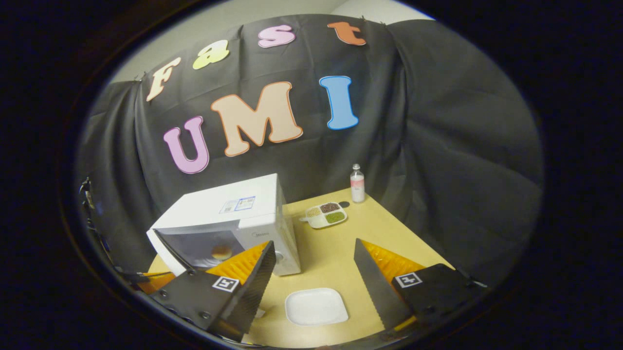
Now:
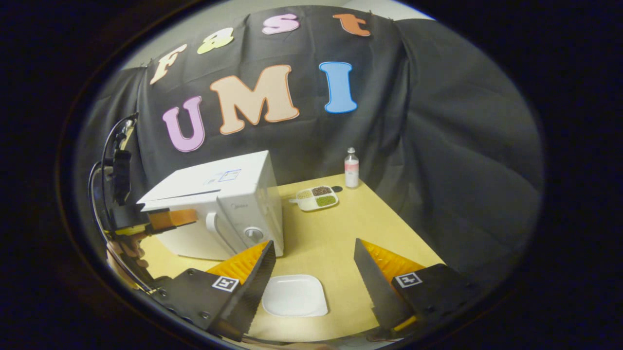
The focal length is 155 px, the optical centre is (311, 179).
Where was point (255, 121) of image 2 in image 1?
[259, 142]
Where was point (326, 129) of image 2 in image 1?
[330, 145]
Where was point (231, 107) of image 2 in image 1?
[235, 128]
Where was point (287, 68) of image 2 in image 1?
[287, 85]
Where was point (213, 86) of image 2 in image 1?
[214, 106]
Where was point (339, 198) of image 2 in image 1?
[348, 213]
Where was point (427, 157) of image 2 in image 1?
[428, 165]
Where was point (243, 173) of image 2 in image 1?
[258, 201]
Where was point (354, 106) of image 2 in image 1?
[356, 121]
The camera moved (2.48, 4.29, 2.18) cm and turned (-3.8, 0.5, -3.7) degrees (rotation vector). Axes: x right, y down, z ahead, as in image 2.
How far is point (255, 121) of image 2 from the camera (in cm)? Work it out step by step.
Match in image 1: (259, 142)
Lens distortion: too large to triangulate
Depth by eye: about 59.5 cm
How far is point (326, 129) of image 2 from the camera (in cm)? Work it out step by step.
Match in image 1: (330, 145)
Lens distortion: too large to triangulate
Depth by eye: about 67.5 cm
